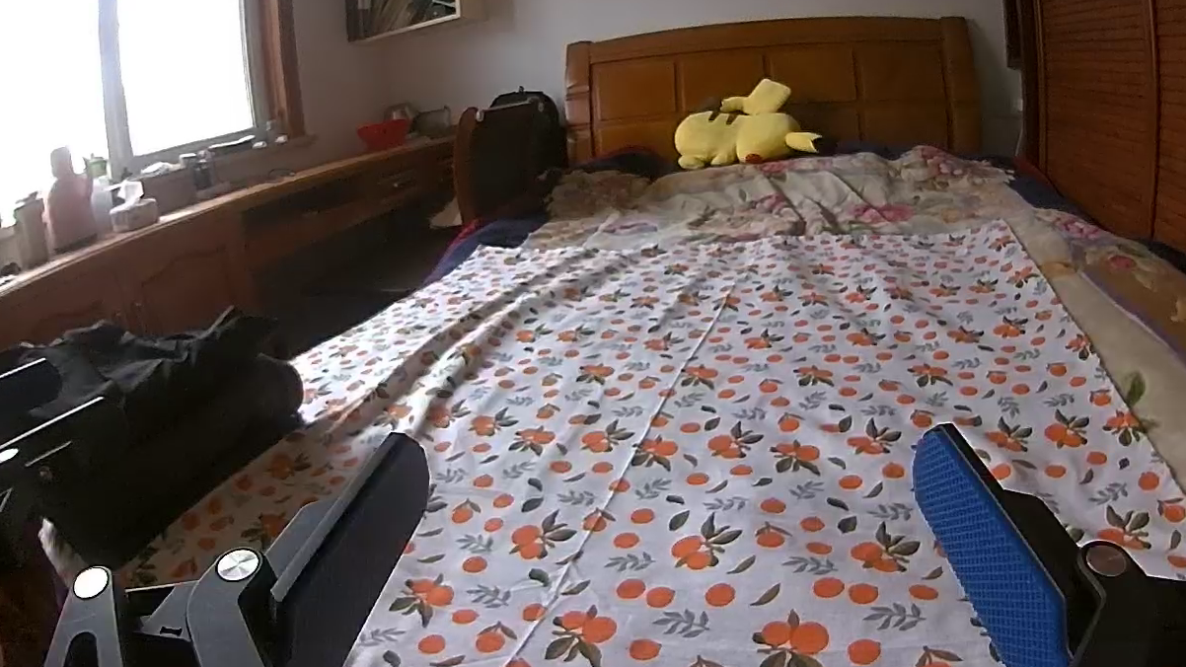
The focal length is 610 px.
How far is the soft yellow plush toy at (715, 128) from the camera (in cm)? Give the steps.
Physical size ≈ 37.8 cm
Edges: (675, 136), (789, 115)
Size in pixels = √((789 - 675)² + (136 - 115)²) = 116 px
Depth = focal length × physical size / size in pixels = 610 × 37.8 / 116 = 198.8 cm
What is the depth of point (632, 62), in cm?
214.5
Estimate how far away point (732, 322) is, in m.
0.898
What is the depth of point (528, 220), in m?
1.633
